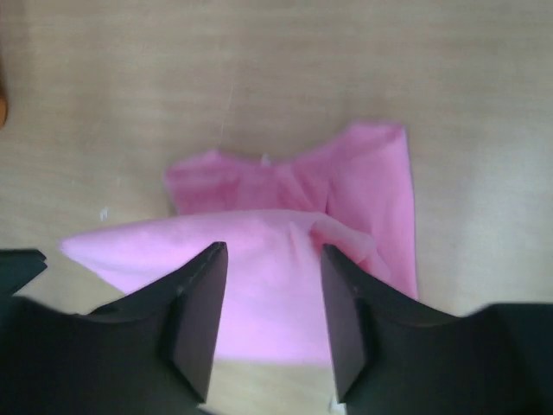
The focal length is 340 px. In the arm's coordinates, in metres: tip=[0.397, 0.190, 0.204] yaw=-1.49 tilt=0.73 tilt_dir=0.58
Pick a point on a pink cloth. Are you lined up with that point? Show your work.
Pink cloth: pixel (344, 194)
Spot straight below the gripper: (351, 182)
Error right in the picture ≈ -0.006 m
Error up in the picture ≈ -0.012 m
Picture right, in the arm's axes = (cos(yaw), sin(yaw)) = (cos(-1.49), sin(-1.49)) = (0.081, -0.997)
Picture up, in the arm's axes = (-sin(yaw), cos(yaw)) = (0.997, 0.081)
Move = error right × picture right + error up × picture up = -0.006 × (0.081, -0.997) + (-0.012) × (0.997, 0.081) = (-0.012, 0.005) m
Target = tip + move = (0.397, 0.190) + (-0.012, 0.005) = (0.385, 0.195) m
Length of the move = √((-0.012)² + 0.005²) = 0.013 m
Lined up (within 0.02 m)? 0.013 < 0.02, so yes
